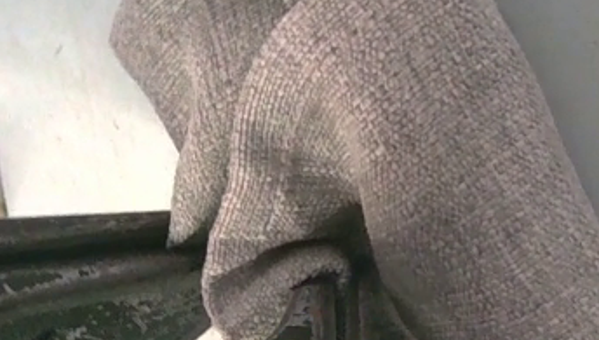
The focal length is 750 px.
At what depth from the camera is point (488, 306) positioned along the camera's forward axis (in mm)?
107

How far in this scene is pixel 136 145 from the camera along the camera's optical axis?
22.6 centimetres

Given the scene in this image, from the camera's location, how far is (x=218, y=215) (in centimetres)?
12.6

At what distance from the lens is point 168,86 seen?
0.130 m

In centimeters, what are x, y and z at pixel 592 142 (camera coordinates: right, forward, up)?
(4.5, 11.2, 0.4)

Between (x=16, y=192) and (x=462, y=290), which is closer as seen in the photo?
(x=462, y=290)

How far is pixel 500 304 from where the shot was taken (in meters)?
0.107

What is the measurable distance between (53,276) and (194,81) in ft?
0.129

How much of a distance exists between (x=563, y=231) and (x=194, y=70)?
0.202 feet

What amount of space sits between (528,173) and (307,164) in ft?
0.109

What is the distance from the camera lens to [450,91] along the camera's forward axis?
0.103m

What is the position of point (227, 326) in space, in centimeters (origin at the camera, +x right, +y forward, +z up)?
(-1.2, 13.1, -2.7)

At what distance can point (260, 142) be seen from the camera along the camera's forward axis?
4.51 inches

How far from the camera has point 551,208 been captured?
0.345 feet

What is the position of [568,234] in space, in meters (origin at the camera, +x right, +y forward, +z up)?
(0.039, 0.105, -0.009)

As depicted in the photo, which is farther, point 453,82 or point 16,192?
point 16,192

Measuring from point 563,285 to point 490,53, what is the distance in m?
0.035

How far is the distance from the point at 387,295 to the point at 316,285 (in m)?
0.014

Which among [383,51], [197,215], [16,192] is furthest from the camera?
[16,192]

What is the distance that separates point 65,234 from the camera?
0.130 m

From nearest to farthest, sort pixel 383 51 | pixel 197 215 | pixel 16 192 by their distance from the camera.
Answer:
pixel 383 51
pixel 197 215
pixel 16 192

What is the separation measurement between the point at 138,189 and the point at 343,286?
0.386 feet
